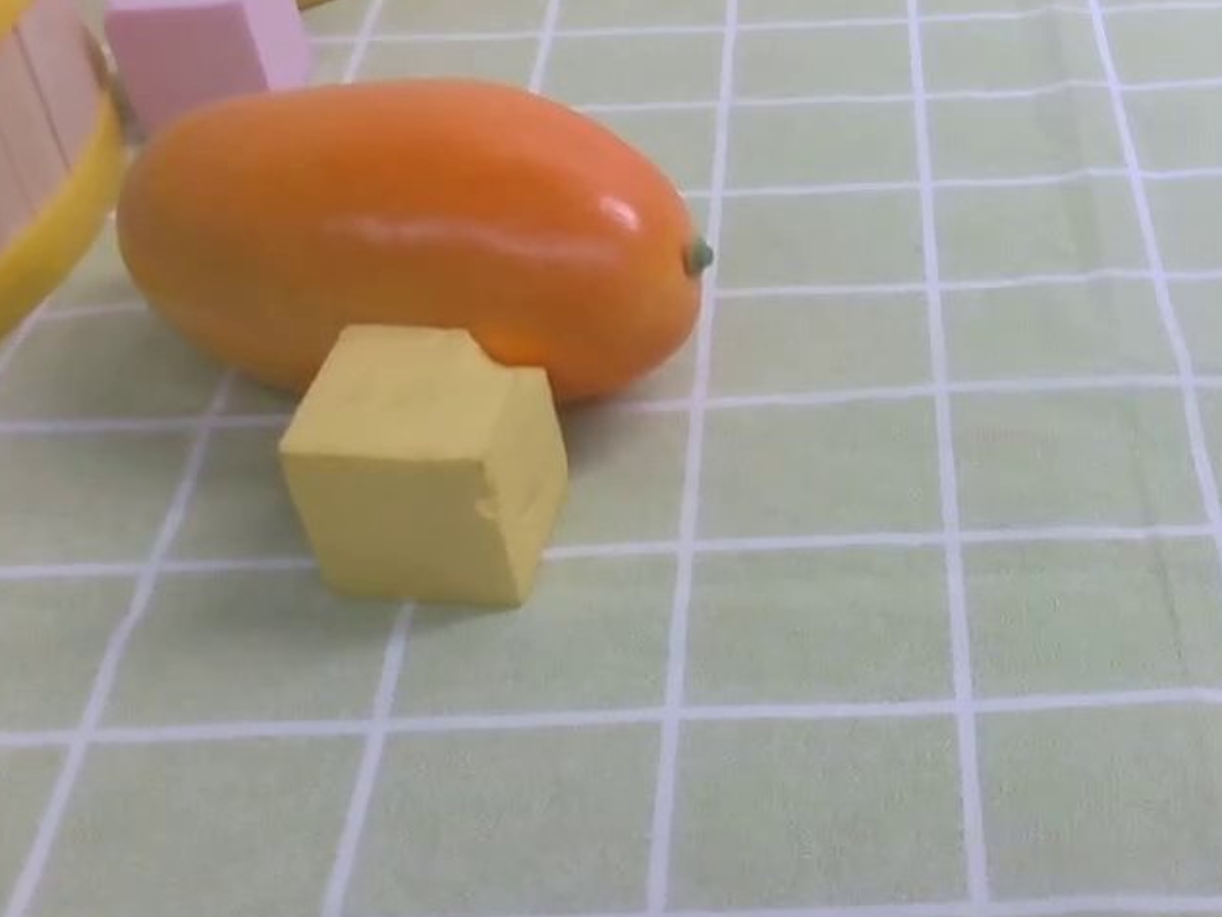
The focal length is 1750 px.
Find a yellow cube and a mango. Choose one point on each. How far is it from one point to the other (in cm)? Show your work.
Yellow cube: at (427, 462), depth ~ 28.6 cm
Mango: at (412, 228), depth ~ 30.7 cm
Difference in the image plane ~ 4.2 cm
Depth difference = 30.7 - 28.6 = 2.1 cm
Total distance = sqrt(difference in the image plane**2 + depth difference**2) = sqrt(4.2**2 + 2.1**2) = 4.7 cm
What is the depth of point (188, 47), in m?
0.412
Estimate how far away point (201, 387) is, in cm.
35.9
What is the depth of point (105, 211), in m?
0.405
